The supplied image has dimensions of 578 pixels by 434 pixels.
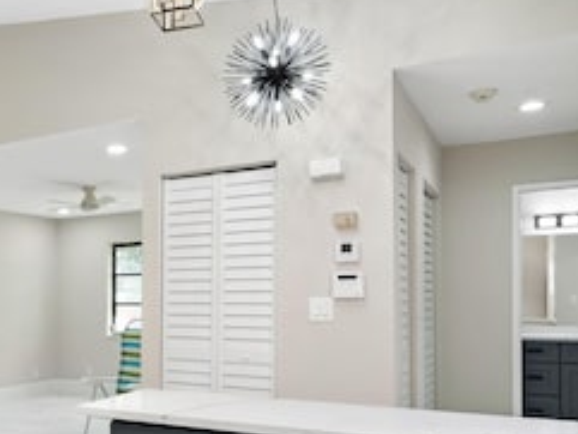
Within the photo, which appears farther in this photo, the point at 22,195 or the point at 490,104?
the point at 22,195

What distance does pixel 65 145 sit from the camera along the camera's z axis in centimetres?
500

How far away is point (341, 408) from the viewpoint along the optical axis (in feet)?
7.77

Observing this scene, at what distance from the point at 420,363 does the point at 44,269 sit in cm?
582

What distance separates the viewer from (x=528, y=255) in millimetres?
6619

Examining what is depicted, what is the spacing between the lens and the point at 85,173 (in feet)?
20.1

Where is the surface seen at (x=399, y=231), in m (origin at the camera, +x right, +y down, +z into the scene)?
(0.57, 0.10, 4.26)

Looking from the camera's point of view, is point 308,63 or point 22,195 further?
point 22,195

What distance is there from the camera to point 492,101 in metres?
4.81

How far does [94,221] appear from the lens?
30.0 ft

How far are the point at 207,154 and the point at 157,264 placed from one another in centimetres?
72

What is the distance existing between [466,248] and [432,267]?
0.46 m

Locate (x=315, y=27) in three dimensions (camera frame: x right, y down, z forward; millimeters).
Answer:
(98, -985, 4184)

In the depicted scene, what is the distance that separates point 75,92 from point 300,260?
73.8 inches

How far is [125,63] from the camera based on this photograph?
4573mm

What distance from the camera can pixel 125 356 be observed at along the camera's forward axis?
236 inches

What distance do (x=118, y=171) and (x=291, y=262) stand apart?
2558mm

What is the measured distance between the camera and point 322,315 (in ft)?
13.1

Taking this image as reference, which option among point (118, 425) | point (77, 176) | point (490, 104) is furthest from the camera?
point (77, 176)

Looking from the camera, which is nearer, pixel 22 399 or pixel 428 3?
pixel 428 3

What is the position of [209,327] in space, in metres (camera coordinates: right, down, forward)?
(-0.47, 0.65, 4.22)

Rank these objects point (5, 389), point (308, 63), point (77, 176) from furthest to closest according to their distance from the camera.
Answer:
point (5, 389) → point (77, 176) → point (308, 63)

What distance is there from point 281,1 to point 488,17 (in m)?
1.06
